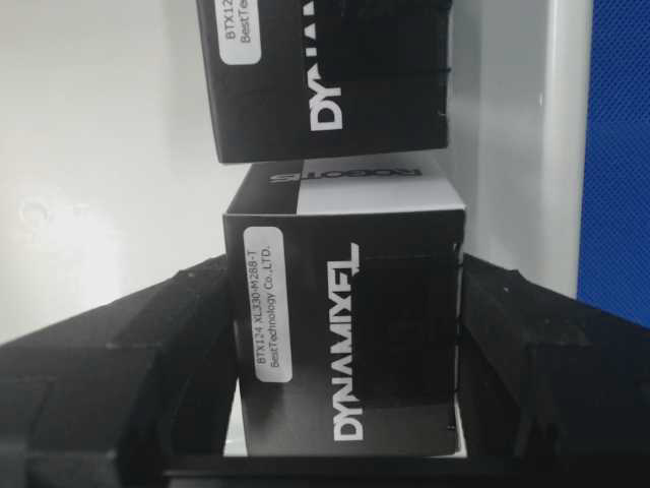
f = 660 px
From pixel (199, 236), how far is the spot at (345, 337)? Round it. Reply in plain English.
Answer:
The segment joining pixel (199, 236) and the spot at (345, 337) has a length of 3 inches.
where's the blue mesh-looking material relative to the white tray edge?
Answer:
The blue material is just to the right of the white edge, on the outer side.
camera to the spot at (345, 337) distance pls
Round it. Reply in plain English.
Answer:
Measured from the camera, the spot at (345, 337) is 5 inches away.
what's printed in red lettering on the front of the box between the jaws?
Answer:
The big lettering on that box is white, not red, and it reads DYNAMIXEL.
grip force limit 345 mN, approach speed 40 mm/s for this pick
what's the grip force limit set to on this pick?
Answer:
The grip force limit is 345 mN.
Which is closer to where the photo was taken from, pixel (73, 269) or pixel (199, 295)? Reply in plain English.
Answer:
Of pixel (199, 295) and pixel (73, 269), the one nearer the lens is pixel (199, 295).
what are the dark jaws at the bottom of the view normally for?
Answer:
They're normally used to grip and hold objects so they can be picked up and moved.
